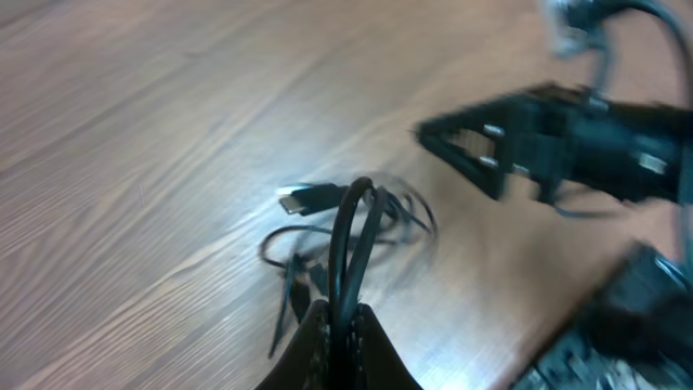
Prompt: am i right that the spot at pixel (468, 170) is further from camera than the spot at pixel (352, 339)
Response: Yes

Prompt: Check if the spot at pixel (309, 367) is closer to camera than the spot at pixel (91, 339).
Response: Yes

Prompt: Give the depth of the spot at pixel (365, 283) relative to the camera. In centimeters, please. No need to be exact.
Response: About 44 centimeters.

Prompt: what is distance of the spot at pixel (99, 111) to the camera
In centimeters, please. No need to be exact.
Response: It's 43 centimeters away.

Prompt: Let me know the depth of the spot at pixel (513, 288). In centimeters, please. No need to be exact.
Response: Somewhere near 47 centimeters.

